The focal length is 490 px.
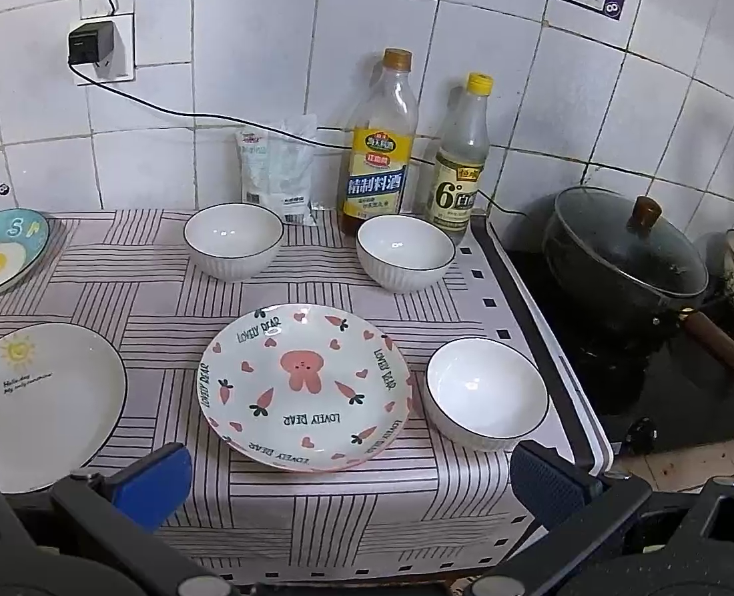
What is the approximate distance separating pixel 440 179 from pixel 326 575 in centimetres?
52.7

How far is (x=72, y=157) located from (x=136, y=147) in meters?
0.104

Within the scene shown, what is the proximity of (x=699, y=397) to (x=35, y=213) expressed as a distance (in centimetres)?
108.4

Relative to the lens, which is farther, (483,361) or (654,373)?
(654,373)

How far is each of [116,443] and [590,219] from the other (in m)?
0.646

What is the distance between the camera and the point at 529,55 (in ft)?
2.039

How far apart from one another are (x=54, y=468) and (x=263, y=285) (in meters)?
0.325

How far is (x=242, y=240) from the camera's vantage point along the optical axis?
24.31 inches

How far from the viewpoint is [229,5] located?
1.727 ft

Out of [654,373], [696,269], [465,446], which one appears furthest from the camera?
[654,373]

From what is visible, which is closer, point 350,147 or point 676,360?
point 350,147

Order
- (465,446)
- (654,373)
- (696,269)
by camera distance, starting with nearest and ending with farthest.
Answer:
(465,446)
(696,269)
(654,373)

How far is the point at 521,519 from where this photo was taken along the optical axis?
0.505 meters

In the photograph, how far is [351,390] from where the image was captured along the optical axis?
18.98 inches

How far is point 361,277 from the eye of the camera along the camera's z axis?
0.633 m

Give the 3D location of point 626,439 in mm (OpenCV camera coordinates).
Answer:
(350, 183, 581)

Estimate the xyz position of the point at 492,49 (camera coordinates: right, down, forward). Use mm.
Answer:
(174, -346, 612)

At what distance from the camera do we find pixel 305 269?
0.628m

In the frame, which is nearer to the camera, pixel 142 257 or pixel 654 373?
pixel 142 257

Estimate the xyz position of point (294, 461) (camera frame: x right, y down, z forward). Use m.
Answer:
(-0.061, 0.139, 0.404)

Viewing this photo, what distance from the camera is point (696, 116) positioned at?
2.294 ft

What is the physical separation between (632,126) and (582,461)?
1.853 feet

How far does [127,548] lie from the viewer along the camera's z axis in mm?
61
